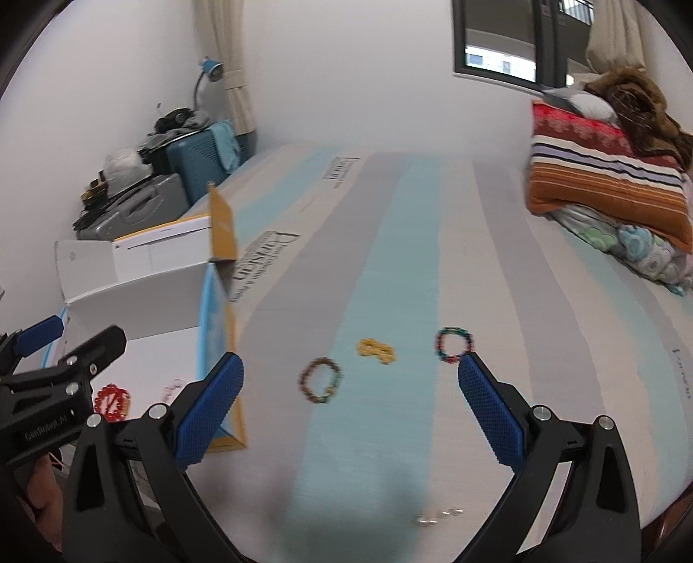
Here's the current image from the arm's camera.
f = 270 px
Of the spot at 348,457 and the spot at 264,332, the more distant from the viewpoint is the spot at 264,332.
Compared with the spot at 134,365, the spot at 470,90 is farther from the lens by 52.3 cm.
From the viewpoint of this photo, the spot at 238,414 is 28.4 cm away.
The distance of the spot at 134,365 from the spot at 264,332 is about 25.3 cm.
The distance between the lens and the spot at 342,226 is 65.9 cm.
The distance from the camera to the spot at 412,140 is 105.3 cm.
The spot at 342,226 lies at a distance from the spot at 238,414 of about 49.7 cm.
